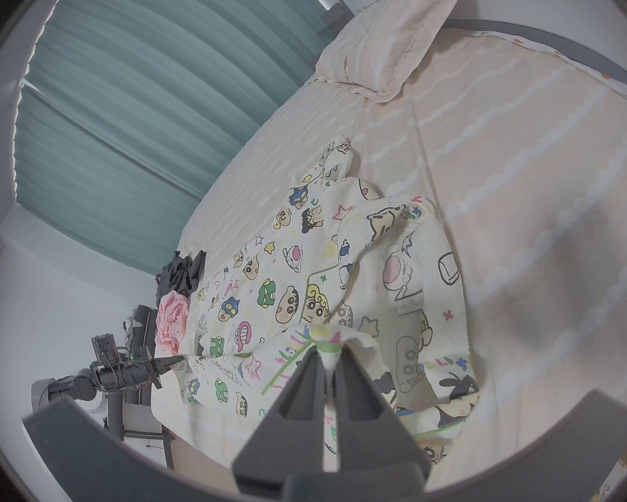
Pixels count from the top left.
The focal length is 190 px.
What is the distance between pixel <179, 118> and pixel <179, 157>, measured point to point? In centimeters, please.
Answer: 32.0cm
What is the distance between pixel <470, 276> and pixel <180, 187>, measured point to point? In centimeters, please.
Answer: 195.4cm
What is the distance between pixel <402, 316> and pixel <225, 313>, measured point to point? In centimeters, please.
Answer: 33.9cm
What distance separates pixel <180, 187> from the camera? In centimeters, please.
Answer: 145.5cm
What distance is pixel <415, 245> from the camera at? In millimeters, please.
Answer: 152mm
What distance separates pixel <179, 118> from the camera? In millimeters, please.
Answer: 1057mm
